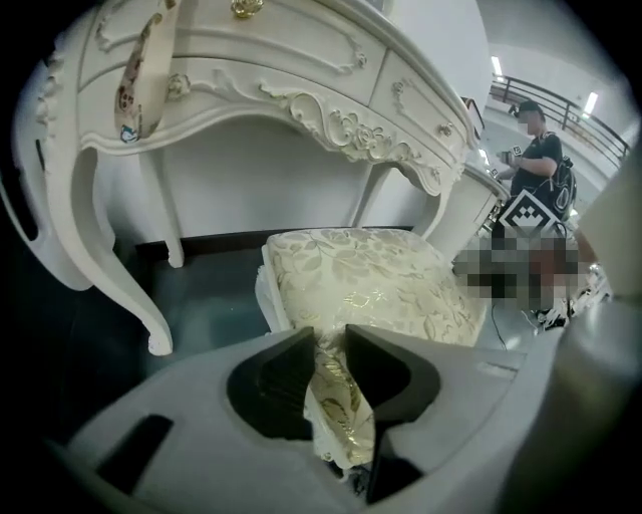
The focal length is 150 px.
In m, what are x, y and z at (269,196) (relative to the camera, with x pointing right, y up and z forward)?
(-0.234, 0.260, 0.613)

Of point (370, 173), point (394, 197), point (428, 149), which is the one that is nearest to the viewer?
point (428, 149)

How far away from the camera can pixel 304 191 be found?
26.42 inches

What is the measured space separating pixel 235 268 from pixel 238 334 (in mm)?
303

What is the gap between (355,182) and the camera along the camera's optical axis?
75.0 cm

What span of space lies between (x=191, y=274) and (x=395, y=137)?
818mm

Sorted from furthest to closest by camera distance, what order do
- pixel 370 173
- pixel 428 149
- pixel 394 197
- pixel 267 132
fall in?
pixel 394 197 > pixel 370 173 > pixel 267 132 > pixel 428 149

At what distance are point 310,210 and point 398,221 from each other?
0.852m

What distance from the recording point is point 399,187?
3.059ft

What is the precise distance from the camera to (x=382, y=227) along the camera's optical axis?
3.876 feet

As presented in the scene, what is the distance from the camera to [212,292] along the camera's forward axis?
50.7 cm

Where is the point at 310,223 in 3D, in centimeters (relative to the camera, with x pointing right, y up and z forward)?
(-7.1, 18.1, 82.1)

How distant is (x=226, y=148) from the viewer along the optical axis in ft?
1.335

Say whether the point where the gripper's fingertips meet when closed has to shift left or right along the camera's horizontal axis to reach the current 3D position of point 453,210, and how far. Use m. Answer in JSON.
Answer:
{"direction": "right", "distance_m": 0.823}

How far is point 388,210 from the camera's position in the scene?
1.056 meters

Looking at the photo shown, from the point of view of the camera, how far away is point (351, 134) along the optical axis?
0.631ft

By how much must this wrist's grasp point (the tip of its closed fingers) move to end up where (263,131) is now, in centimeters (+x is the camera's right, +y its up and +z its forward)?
(-21.8, 49.2, 31.3)

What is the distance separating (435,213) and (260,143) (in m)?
0.685

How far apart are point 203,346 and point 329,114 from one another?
642mm

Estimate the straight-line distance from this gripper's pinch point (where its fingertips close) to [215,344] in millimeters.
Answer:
496

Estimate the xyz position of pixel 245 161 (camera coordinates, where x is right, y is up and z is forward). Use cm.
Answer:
(-28.7, 35.0, 47.0)

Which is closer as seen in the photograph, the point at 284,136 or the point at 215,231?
the point at 284,136

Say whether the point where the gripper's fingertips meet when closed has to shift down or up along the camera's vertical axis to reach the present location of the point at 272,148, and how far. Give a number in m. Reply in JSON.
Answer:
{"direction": "up", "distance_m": 0.456}

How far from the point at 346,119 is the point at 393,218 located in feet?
3.707

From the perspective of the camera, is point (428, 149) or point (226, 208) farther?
point (226, 208)

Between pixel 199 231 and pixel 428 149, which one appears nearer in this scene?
pixel 428 149

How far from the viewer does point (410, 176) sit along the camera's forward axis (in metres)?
0.332
